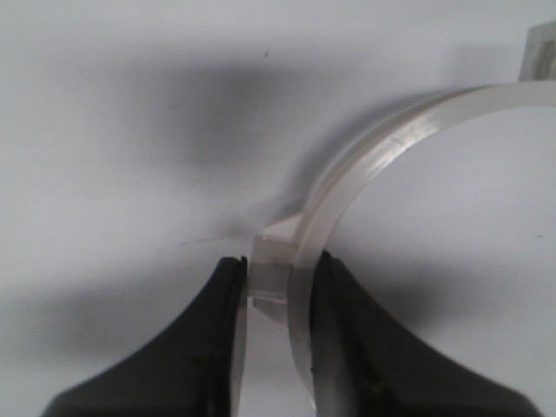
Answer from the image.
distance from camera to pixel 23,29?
12.9 cm.
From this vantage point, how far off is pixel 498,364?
17.5 cm.
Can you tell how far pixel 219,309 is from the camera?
9.1 cm.
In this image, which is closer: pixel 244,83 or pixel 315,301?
Pixel 315,301.
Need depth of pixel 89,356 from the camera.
14.6 cm.
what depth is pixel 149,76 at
13.8 cm.
